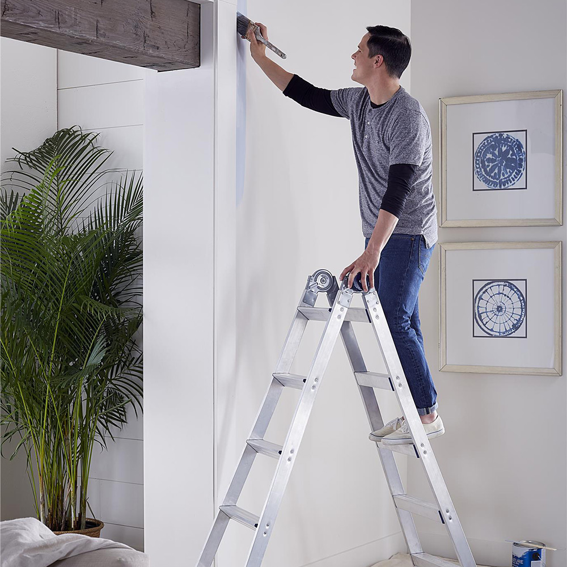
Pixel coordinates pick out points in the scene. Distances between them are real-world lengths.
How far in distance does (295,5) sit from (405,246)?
0.99 m

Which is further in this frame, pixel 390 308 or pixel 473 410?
pixel 473 410

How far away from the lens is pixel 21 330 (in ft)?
9.73

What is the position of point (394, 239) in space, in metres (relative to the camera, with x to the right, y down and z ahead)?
(0.38, -0.15, 2.62)

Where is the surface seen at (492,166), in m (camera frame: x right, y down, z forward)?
(0.91, -0.51, 3.36)

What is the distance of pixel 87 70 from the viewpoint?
351 centimetres

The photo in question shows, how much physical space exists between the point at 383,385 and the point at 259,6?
4.44 ft

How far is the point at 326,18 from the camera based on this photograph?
9.82 ft

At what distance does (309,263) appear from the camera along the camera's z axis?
2959 mm

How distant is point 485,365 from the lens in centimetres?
338

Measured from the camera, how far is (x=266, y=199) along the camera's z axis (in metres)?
2.75

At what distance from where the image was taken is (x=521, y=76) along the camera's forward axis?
3330 mm

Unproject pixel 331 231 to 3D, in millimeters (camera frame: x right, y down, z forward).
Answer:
(189, -207, 3062)

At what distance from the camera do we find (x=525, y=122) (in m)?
3.31

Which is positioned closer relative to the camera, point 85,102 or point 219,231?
point 219,231

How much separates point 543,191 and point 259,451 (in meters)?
1.76

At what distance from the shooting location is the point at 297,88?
2660 millimetres

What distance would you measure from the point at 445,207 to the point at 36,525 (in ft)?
7.57

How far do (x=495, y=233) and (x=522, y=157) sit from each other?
342 mm

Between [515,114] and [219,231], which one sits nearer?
[219,231]

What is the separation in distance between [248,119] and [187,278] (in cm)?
59
